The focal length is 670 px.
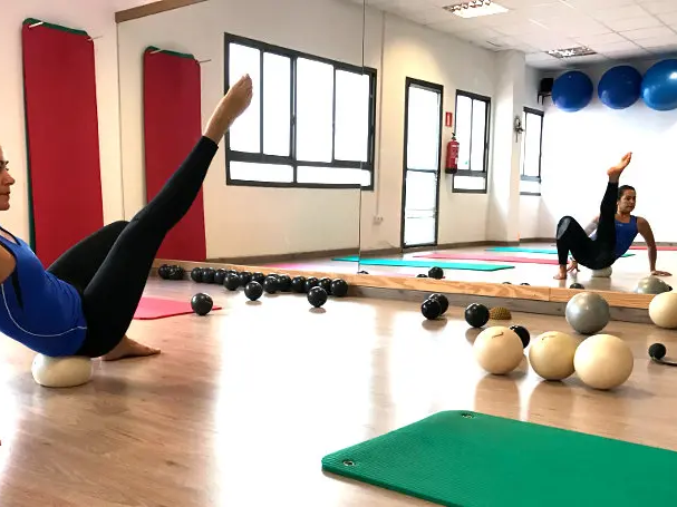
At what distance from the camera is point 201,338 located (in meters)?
3.01

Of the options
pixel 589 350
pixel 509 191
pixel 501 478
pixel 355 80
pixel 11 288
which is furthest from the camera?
pixel 355 80

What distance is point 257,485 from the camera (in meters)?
1.38

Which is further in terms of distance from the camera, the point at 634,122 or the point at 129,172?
the point at 129,172

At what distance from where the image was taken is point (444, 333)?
3.21m

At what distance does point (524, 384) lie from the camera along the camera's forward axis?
2.25m

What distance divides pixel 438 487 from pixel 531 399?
0.85 m

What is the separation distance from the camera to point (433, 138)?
5.92m

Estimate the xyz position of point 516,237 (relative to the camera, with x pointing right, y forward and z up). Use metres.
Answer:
(1.27, 4.82, 0.11)

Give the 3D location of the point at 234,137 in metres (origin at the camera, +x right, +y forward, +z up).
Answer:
(-0.96, 6.15, 1.08)

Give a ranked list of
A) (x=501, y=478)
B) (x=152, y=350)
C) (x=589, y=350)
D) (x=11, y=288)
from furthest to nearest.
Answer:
(x=152, y=350)
(x=589, y=350)
(x=11, y=288)
(x=501, y=478)

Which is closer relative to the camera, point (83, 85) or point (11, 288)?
point (11, 288)

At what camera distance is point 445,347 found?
2.89 meters

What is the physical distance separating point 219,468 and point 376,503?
0.37m

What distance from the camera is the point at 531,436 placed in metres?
1.66

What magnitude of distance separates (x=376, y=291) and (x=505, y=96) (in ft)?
4.89

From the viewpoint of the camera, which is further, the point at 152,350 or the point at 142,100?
the point at 142,100

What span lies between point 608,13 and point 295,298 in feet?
8.35

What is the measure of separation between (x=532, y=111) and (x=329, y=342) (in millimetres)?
2071

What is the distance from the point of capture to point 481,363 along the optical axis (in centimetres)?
238

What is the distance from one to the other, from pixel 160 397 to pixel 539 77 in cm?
323

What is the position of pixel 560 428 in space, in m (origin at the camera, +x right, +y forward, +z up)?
(0.58, 1.77, -0.46)

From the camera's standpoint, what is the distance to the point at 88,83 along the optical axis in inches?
222
